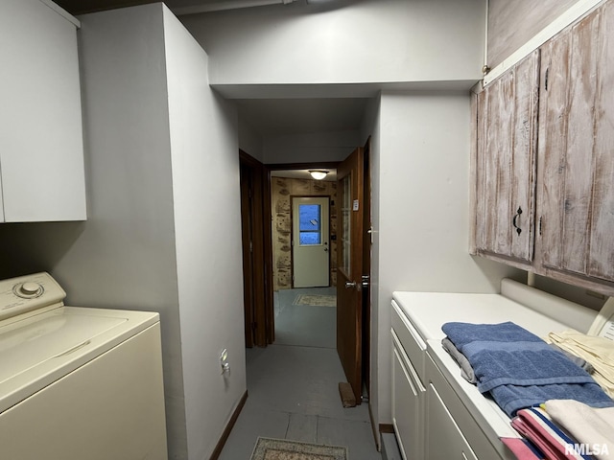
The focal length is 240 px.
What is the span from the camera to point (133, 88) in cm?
108

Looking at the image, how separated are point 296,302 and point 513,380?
373 centimetres

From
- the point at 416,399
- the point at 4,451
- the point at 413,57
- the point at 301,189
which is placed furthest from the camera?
the point at 301,189

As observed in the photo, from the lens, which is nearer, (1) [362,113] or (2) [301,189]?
(1) [362,113]

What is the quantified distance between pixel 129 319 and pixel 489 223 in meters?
1.75

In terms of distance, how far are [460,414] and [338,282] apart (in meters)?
1.78

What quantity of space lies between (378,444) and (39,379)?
1.72 metres

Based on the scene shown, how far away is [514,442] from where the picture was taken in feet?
1.64

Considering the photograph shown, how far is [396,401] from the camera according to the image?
1372mm

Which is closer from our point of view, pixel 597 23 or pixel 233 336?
pixel 597 23

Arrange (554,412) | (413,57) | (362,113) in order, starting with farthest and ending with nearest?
(362,113) > (413,57) > (554,412)

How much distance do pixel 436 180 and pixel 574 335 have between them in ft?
2.91

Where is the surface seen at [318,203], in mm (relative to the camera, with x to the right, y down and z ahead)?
(223, -533, 4934)

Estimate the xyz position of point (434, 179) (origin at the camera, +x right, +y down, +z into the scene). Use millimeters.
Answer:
(738, -292, 1417)

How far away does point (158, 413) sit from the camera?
3.51ft

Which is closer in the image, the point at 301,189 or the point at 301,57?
the point at 301,57

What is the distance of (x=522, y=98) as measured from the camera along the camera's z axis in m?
1.01

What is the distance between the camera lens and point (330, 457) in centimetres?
147

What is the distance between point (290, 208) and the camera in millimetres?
4855

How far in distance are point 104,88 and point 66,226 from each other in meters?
0.67

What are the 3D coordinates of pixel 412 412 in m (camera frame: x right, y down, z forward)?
(0.48, 0.84, 1.12)

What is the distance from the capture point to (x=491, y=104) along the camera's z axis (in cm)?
120

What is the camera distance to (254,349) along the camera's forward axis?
2.69m
